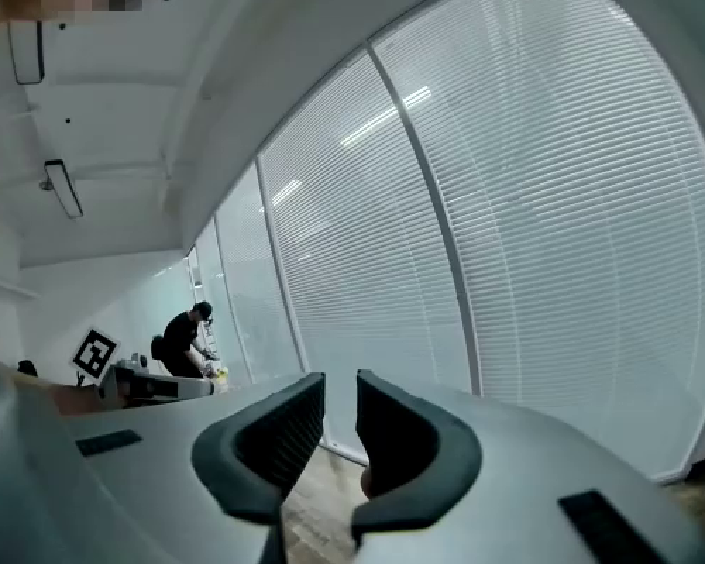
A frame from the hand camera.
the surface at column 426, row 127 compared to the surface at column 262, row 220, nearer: The surface at column 426, row 127
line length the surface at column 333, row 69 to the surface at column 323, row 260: 114.2 centimetres
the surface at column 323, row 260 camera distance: 122.0 centimetres
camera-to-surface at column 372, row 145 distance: 90.0 centimetres
